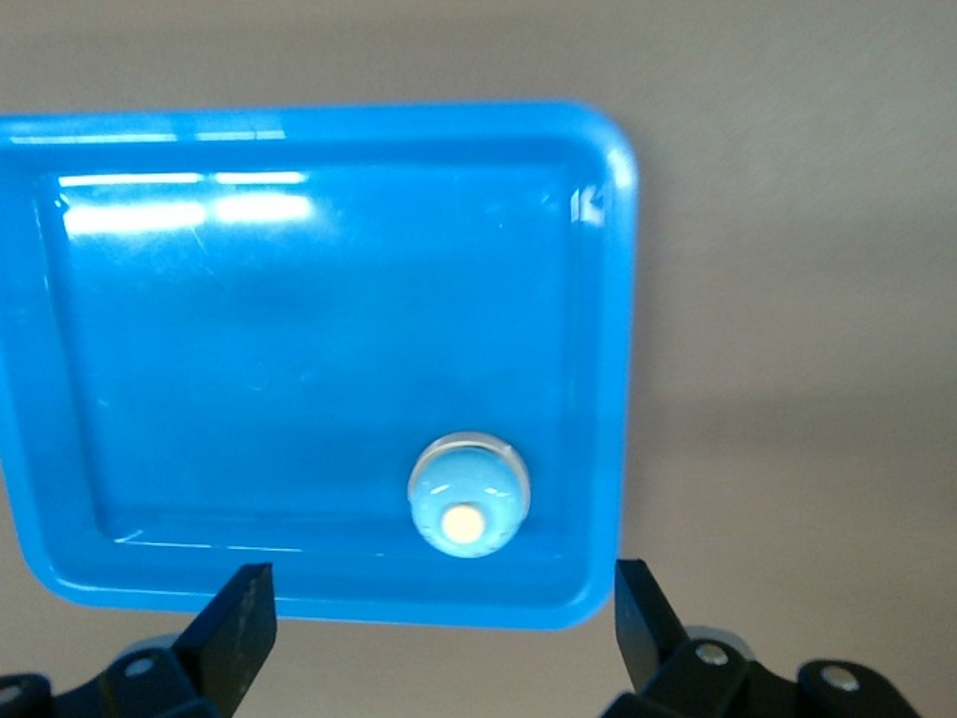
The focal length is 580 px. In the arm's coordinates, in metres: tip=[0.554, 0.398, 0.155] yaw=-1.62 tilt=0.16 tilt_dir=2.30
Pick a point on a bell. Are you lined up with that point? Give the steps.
Bell: pixel (470, 497)
Where the gripper would land: (491, 408)
Error right in the picture ≈ -0.007 m
Error up in the picture ≈ -0.034 m
Picture right, in the arm's axes = (cos(yaw), sin(yaw)) = (cos(-1.62), sin(-1.62)) = (-0.049, -0.999)
Picture up, in the arm's axes = (-sin(yaw), cos(yaw)) = (0.999, -0.049)
Move = error right × picture right + error up × picture up = -0.007 × (-0.049, -0.999) + (-0.034) × (0.999, -0.049) = (-0.034, 0.009) m
New position = tip + move = (0.554, 0.398) + (-0.034, 0.009) = (0.520, 0.407) m
Length of the move = √((-0.034)² + 0.009²) = 0.035 m
Lined up (within 0.02 m)? 0.035 ≥ 0.02, so no
